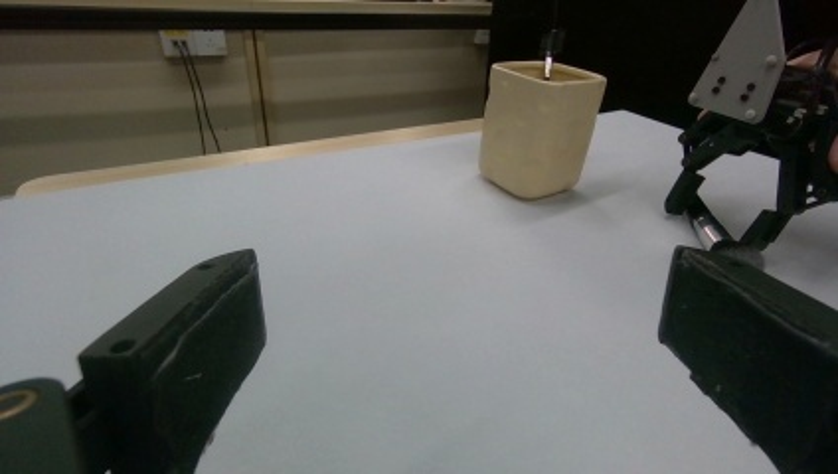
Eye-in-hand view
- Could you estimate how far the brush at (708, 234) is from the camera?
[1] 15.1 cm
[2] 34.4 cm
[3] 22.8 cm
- 2
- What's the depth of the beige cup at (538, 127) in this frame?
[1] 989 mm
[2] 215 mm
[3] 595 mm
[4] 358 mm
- 4
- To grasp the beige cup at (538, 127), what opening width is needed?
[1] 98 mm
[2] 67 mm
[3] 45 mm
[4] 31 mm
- 1
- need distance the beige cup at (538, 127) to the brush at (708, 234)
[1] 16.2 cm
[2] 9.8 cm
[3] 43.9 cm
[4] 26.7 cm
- 1
